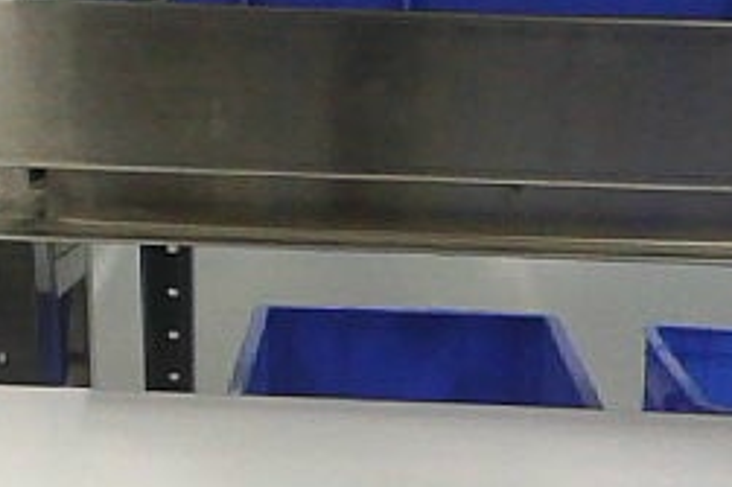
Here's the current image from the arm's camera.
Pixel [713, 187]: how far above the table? 115 millimetres
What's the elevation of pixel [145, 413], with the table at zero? 0 millimetres
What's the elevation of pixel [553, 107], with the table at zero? 145 millimetres
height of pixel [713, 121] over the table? 141 millimetres
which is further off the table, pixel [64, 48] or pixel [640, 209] Pixel [64, 48]
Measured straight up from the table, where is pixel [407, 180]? 112 millimetres
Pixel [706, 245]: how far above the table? 84 millimetres
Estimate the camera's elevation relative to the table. 296 millimetres
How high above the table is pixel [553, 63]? 162 millimetres
